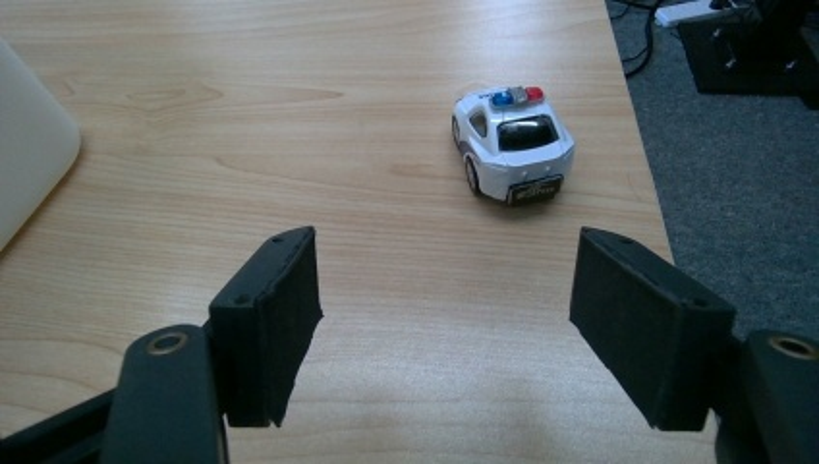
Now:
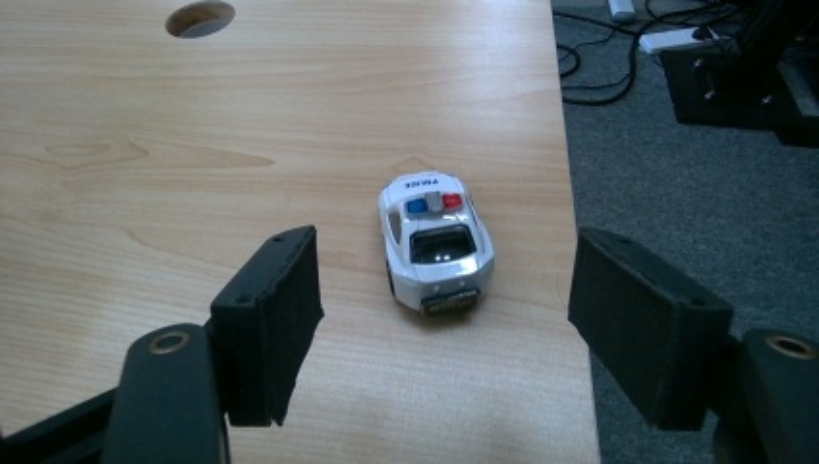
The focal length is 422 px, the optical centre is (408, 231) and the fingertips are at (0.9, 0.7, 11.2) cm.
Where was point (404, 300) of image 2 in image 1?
[490, 192]
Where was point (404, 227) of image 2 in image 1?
[490, 120]
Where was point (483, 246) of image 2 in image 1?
[564, 135]
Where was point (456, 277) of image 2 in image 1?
[542, 161]
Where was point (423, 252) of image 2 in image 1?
[510, 141]
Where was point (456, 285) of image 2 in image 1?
[542, 170]
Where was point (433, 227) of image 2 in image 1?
[518, 118]
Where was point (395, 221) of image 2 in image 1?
[477, 120]
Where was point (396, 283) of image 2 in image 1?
[483, 174]
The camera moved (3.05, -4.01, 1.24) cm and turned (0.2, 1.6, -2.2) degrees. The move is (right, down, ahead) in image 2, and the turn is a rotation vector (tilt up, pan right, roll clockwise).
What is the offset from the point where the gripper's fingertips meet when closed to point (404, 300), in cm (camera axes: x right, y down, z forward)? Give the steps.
In image 1: (490, 192)
Lens distortion: small
Corrected for the turn = (490, 192) rotated by (-0.2, -1.6, 2.2) degrees = (479, 197)
Parallax in y = 197 − 300 = -103 px
Pixels from centre = 197 − 231 = -34 px
Depth = (focal length × move down − pixels from centre × move ahead) / parallax = (422 × (-4.01) − (-34) × 1.24) / (-103) = (-1692.22 − (-42.16)) / (-103) = -1650.06 / (-103) = 16.0 cm
Right of the camera = (x − centre x) × depth / focal length = (404 − 408) × 16.0 / 422 = -0.2 cm
Down from the camera = (y − centre y) × depth / focal length = (300 − 231) × 16.0 / 422 = 2.6 cm
Offset = (right, down, depth) − fingertips = (-0.2, 2.6, 16.0) − (0.9, 0.7, 11.2) = (-1.1, 1.9, 4.8) cm
If I closed now, would that point be between the fingertips? no
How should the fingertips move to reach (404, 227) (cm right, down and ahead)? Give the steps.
In image 1: (490, 120)
Lens distortion: small
Corrected for the turn = (490, 120) rotated by (-0.2, -1.6, 2.2) degrees = (482, 125)
Parallax in y = 125 − 227 = -102 px
Pixels from centre = 125 − 231 = -106 px
Depth = (focal length × move down − pixels from centre × move ahead) / parallax = (422 × (-4.01) − (-106) × 1.24) / (-102) = (-1692.22 − (-131.44)) / (-102) = -1560.78 / (-102) = 15.3 cm
Right of the camera = (x − centre x) × depth / focal length = (404 − 408) × 15.3 / 422 = -0.1 cm
Down from the camera = (y − centre y) × depth / focal length = (227 − 231) × 15.3 / 422 = -0.1 cm
Offset = (right, down, depth) − fingertips = (-0.1, -0.1, 15.3) − (0.9, 0.7, 11.2) = (-1.0, -0.8, 4.1) cm
If I closed now, would that point be between the fingertips? no
